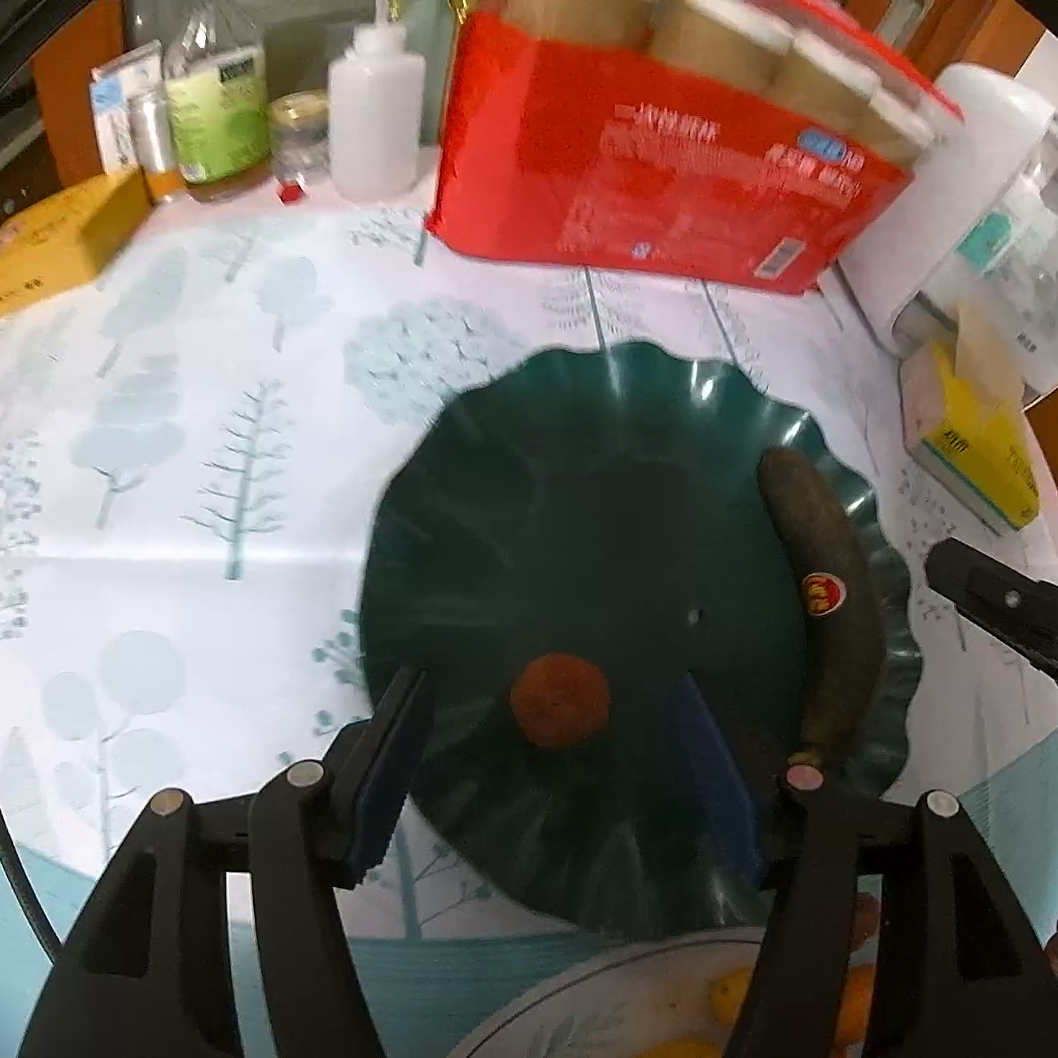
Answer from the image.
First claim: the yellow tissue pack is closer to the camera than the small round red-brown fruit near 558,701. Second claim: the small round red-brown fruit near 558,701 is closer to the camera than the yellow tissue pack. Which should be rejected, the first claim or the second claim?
The first claim.

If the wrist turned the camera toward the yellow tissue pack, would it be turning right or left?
Right.

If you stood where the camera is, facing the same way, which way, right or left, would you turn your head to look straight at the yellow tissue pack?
Right.

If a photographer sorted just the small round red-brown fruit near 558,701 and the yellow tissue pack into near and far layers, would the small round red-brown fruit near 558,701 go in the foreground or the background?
The foreground.

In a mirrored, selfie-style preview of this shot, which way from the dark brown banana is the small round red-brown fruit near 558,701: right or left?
Right.

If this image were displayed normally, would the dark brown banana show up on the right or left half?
Right.

